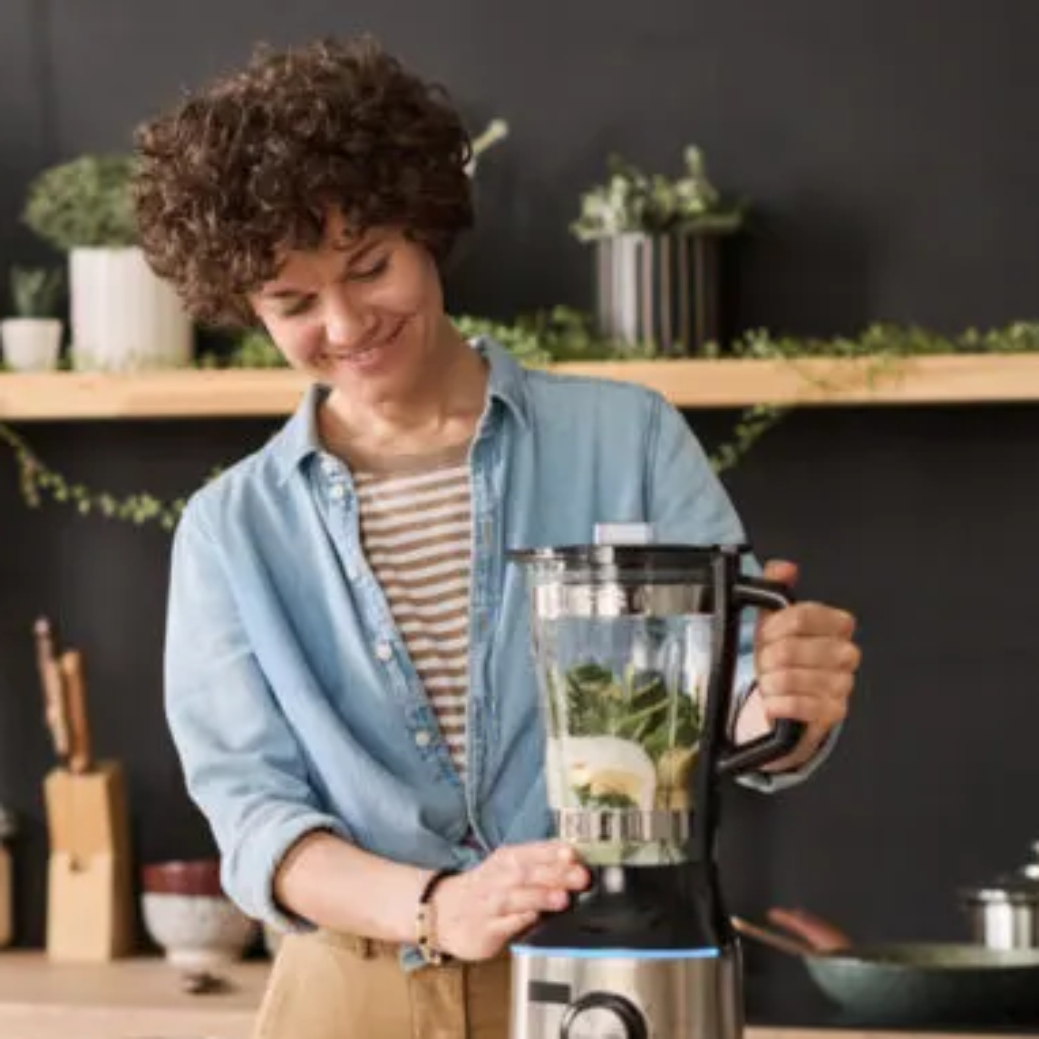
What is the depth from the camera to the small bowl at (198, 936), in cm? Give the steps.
Edge pixels: (143, 924), (256, 930)
Physical size parallel to the image plane ≈ 15.1 cm
Apparent size = √((256 − 143)² + (930 − 924)²) = 113 px
Focal length ≈ 2900 px
Depth = focal length × physical size / apparent size = 2900 × 15.1 / 113 = 387.5 cm
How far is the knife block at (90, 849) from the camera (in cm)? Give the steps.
Edge pixels: (93, 766), (96, 962)
Physical size parallel to the image plane ≈ 26.8 cm
Apparent size = √((96 − 93)² + (962 − 766)²) = 196 px
Depth = focal length × physical size / apparent size = 2900 × 26.8 / 196 = 396.5 cm
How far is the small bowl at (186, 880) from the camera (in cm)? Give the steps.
Edge pixels: (141, 877), (220, 877)
Physical size parallel to the image plane ≈ 10.5 cm
Apparent size = 220 − 141 = 79 px
Depth = focal length × physical size / apparent size = 2900 × 10.5 / 79 = 385.4 cm
